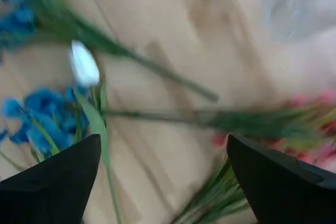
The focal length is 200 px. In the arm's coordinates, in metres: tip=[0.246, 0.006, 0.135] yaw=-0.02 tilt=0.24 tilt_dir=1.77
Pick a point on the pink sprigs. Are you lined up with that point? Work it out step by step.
Pink sprigs: at (319, 124)
Where the gripper would land: (165, 110)
Gap right in the picture ≈ 0.159 m
Gap up in the picture ≈ -0.008 m
Picture right, in the arm's axes = (cos(yaw), sin(yaw)) = (cos(-0.02), sin(-0.02)) = (1.000, -0.020)
Picture up, in the arm's axes = (-sin(yaw), cos(yaw)) = (0.020, 1.000)
Move = gap right * picture right + gap up * picture up = 0.159 * (1.000, -0.020) + (-0.008) * (0.020, 1.000) = (0.159, -0.011) m
Target = tip + move = (0.246, 0.006) + (0.159, -0.011) = (0.405, -0.005) m
Distance to move = sqrt(0.159^2 + (-0.011)^2) = 0.159 m
Lined up (within 0.02 m)? 0.159 >= 0.02, so no
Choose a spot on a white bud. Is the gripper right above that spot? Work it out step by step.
White bud: at (84, 62)
Where the gripper would land: (165, 110)
Gap right in the picture ≈ -0.089 m
Gap up in the picture ≈ 0.056 m
Picture right, in the arm's axes = (cos(yaw), sin(yaw)) = (cos(-0.02), sin(-0.02)) = (1.000, -0.020)
Picture up, in the arm's axes = (-sin(yaw), cos(yaw)) = (0.020, 1.000)
Move = gap right * picture right + gap up * picture up = -0.089 * (1.000, -0.020) + 0.056 * (0.020, 1.000) = (-0.088, 0.058) m
Target = tip + move = (0.246, 0.006) + (-0.088, 0.058) = (0.158, 0.064) m
Distance to move = sqrt((-0.088)^2 + 0.058^2) = 0.105 m
Lined up (within 0.02 m)? 0.105 >= 0.02, so no
